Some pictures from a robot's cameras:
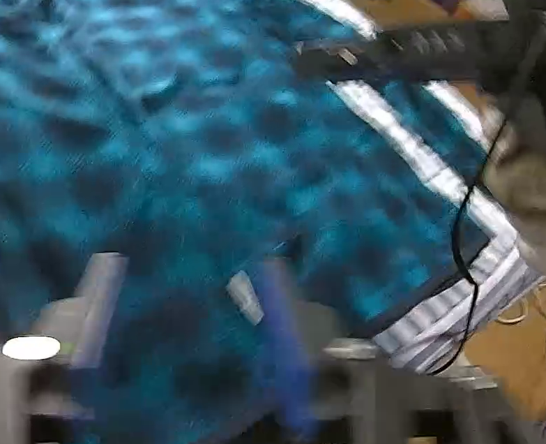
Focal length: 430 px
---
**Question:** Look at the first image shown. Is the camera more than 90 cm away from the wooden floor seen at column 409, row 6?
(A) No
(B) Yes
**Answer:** B

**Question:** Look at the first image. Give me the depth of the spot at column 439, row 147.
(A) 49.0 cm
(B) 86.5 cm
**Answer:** A

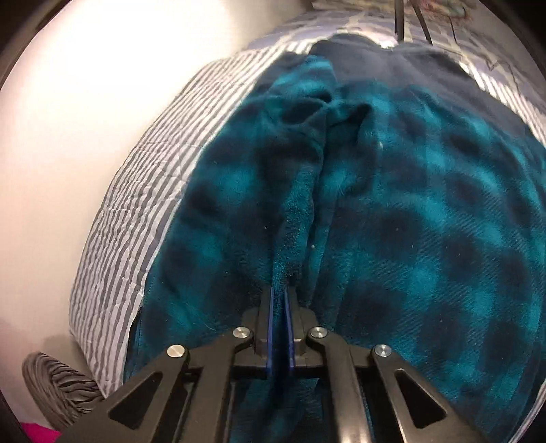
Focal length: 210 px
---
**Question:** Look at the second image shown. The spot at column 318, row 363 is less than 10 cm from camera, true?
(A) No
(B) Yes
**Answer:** B

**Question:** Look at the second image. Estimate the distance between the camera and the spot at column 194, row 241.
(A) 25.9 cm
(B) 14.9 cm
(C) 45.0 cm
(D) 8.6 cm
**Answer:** B

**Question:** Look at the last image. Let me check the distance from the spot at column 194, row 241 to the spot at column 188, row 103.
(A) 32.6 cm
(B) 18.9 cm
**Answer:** A

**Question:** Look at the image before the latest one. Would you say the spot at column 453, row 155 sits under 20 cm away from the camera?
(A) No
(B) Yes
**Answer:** A

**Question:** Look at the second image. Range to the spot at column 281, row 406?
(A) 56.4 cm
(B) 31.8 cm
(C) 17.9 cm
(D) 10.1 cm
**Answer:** D

